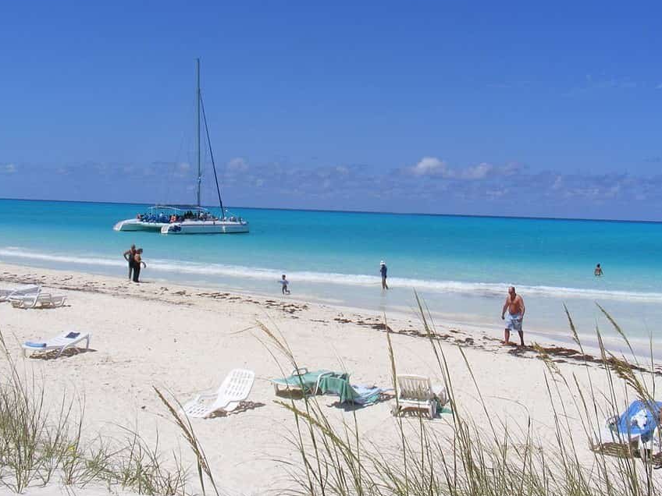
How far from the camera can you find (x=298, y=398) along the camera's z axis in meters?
8.84

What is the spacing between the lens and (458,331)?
15415 mm

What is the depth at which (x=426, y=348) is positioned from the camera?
43.1ft

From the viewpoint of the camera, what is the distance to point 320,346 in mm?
12704

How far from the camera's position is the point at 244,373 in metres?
8.68

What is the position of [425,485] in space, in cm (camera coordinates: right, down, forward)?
(41, 104, 273)

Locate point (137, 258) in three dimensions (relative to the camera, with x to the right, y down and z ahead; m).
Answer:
(-7.11, 0.39, 23.06)

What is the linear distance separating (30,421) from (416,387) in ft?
15.8

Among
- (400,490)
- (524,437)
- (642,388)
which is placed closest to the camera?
(642,388)

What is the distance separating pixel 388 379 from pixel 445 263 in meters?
29.6

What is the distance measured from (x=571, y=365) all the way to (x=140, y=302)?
37.2ft

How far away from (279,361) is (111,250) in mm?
31563

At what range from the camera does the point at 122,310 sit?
51.5 feet

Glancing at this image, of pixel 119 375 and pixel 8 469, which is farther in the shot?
pixel 119 375

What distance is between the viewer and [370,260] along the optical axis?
39.5m

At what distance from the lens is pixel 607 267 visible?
130 ft

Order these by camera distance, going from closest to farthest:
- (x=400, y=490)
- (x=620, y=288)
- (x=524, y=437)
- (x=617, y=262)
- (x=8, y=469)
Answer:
(x=400, y=490) < (x=8, y=469) < (x=524, y=437) < (x=620, y=288) < (x=617, y=262)

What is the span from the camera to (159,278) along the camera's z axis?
83.1ft

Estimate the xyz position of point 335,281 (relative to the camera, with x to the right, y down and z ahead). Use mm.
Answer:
(189, 1435, 27015)

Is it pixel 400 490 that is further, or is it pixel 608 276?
pixel 608 276

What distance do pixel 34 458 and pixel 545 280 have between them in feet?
95.3

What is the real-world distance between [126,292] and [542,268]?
26.0 metres

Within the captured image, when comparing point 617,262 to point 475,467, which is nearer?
point 475,467
